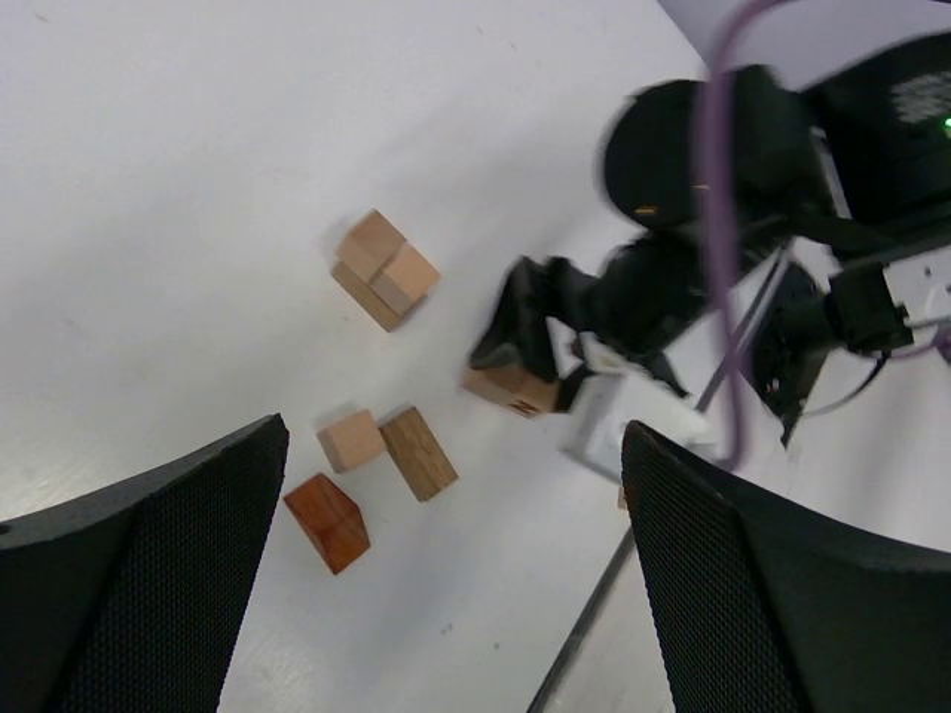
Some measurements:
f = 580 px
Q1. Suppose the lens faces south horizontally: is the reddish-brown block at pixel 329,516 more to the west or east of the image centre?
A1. east

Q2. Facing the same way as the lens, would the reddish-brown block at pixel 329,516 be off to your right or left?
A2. left

